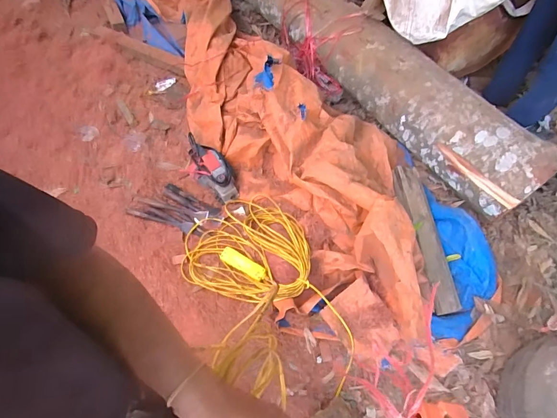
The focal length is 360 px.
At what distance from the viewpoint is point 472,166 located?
1.52 meters

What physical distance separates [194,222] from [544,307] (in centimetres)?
147.5

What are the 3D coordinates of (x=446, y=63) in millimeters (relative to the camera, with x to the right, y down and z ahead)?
(888, -766, 1881)

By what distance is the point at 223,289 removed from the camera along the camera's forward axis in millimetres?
1353

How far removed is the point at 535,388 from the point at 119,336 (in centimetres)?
133.8

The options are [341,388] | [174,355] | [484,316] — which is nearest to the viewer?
[174,355]

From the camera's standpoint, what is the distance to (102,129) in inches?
75.97

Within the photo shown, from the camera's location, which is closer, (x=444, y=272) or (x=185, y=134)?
(x=444, y=272)

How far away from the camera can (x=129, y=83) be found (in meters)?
2.05

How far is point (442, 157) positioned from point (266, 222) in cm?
84.3

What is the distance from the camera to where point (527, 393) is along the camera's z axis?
1132 mm

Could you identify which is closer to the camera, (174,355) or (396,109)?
(174,355)

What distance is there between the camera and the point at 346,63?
5.941 feet

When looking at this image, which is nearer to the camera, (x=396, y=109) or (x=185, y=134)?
(x=396, y=109)

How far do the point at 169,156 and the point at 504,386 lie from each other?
1.67m

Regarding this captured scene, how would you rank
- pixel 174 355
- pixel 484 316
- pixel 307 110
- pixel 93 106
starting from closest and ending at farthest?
pixel 174 355
pixel 484 316
pixel 307 110
pixel 93 106

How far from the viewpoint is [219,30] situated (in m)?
2.14

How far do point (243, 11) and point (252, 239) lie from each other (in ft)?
5.85

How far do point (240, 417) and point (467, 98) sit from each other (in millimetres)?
1720

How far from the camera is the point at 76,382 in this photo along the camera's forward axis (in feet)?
0.74

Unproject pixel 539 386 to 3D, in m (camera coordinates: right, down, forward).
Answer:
(0.822, 0.558, 1.122)

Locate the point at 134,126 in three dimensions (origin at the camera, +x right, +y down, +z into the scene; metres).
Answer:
(-0.768, -0.442, 1.909)

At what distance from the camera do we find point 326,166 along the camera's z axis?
137.8 cm
